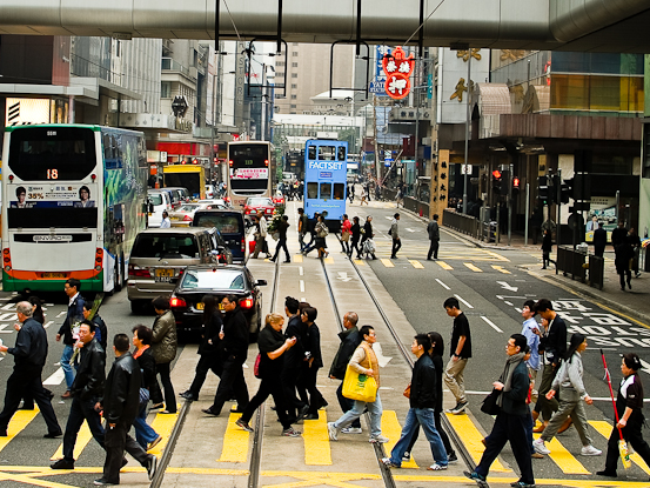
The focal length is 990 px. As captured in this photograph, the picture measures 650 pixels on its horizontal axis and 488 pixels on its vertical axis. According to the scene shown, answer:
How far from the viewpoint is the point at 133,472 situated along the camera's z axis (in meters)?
10.5

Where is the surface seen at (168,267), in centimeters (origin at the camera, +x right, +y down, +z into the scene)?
(-341, 51, 2152)

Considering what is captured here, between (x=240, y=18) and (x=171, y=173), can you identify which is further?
(x=171, y=173)

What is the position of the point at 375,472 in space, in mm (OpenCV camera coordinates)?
(558, 2516, 10907)

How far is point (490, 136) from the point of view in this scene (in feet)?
167

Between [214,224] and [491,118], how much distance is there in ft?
75.7

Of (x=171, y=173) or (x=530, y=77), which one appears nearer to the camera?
(x=530, y=77)

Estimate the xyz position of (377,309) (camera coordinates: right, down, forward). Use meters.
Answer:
(1.29, 1.61, 24.18)

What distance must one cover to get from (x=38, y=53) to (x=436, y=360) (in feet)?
146

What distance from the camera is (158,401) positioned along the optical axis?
12737 mm

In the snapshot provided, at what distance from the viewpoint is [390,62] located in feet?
233

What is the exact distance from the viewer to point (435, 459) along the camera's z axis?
36.4 ft

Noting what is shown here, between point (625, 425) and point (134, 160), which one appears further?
point (134, 160)

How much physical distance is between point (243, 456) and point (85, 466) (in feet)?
5.79

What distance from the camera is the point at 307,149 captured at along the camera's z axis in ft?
170

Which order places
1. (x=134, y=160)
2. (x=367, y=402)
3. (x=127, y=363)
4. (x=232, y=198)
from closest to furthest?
(x=127, y=363)
(x=367, y=402)
(x=134, y=160)
(x=232, y=198)

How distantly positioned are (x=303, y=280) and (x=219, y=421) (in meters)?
16.6

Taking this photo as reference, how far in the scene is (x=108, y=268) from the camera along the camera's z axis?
24.0 meters

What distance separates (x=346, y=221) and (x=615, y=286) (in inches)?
435

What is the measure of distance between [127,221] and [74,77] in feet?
102

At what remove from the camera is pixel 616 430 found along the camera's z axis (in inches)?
436

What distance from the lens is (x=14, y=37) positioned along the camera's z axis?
51626 mm

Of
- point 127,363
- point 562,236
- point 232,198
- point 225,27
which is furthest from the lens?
point 232,198
